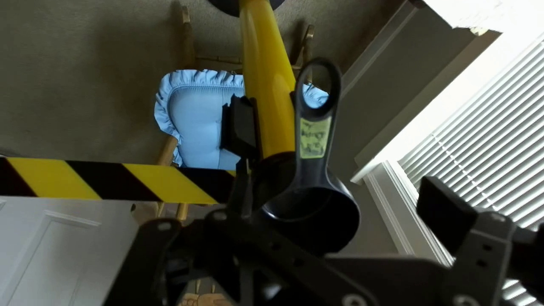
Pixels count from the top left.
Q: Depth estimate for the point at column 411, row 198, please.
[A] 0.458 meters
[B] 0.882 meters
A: [B] 0.882 meters
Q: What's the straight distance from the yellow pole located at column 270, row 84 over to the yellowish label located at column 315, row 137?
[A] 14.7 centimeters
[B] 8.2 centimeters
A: [A] 14.7 centimeters
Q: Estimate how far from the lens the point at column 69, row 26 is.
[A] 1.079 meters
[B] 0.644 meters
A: [A] 1.079 meters
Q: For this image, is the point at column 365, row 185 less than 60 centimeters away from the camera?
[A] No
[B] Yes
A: [A] No
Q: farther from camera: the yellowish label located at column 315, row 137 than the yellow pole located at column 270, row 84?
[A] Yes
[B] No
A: [B] No
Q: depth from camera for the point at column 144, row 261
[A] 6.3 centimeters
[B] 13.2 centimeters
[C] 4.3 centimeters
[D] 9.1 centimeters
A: [D] 9.1 centimeters
